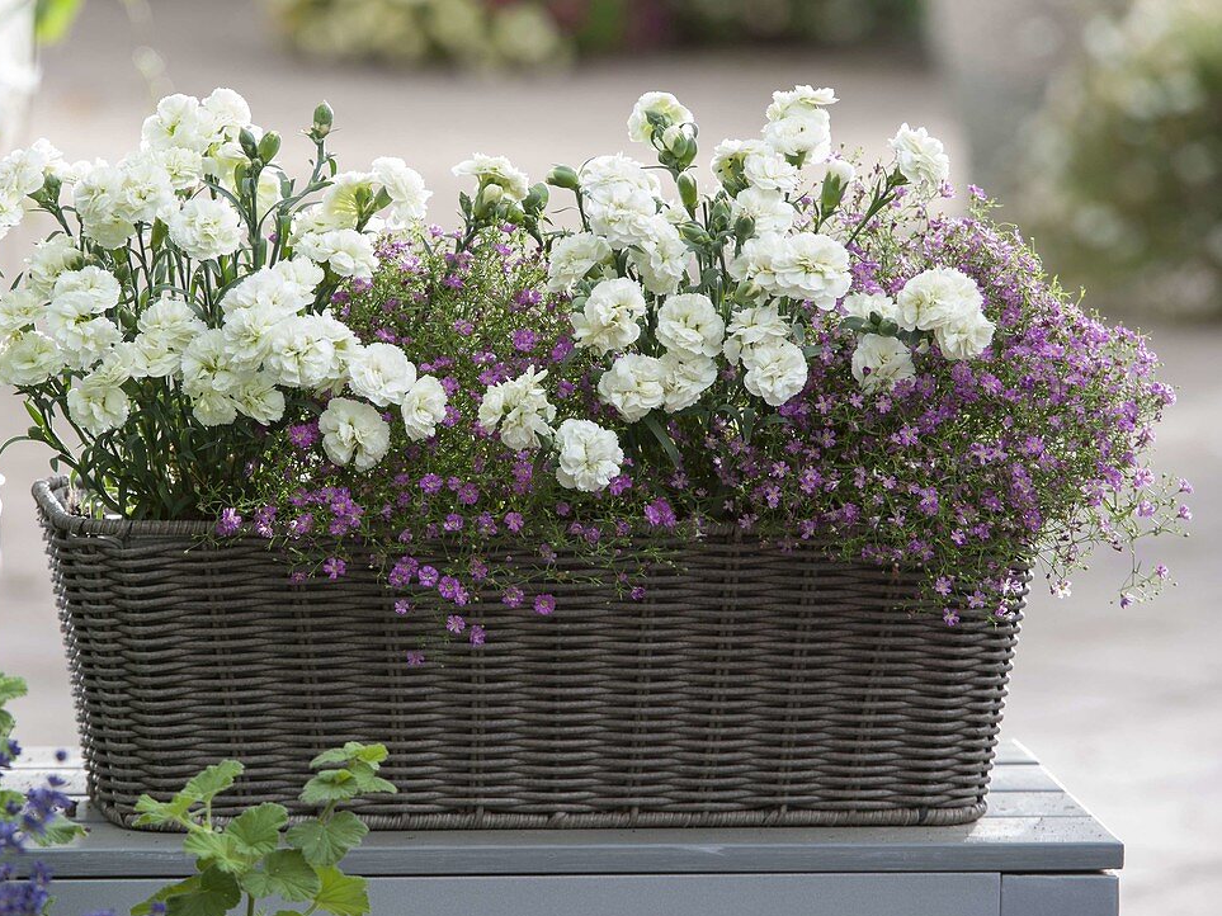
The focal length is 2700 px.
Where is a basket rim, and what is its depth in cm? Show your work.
Location: (206, 530)
Edge pixels: (38, 503), (1029, 558)
Size in pixels = sqrt((1029 - 38)^2 + (558 - 503)^2) = 993 px
Actual size ≈ 58.4 cm
Depth = focal length * actual size / size in pixels = 2700 * 58.4 / 993 = 158.8 cm
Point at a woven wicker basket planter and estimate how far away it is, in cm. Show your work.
Location: (537, 697)
Edge pixels: (69, 655), (998, 718)
Size in pixels = sqrt((998 - 69)^2 + (718 - 655)^2) = 931 px
Actual size ≈ 55.6 cm
Depth = focal length * actual size / size in pixels = 2700 * 55.6 / 931 = 161.2 cm
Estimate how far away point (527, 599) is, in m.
1.592
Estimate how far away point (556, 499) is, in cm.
157.0
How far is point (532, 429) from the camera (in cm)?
153.7
